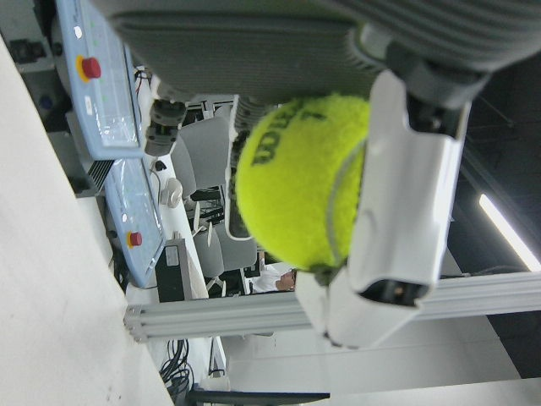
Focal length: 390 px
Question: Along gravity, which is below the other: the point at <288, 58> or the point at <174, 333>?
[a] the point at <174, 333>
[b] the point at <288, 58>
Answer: a

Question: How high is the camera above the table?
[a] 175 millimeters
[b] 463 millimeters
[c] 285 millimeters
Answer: c

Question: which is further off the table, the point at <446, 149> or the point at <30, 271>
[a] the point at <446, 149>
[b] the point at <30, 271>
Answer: a

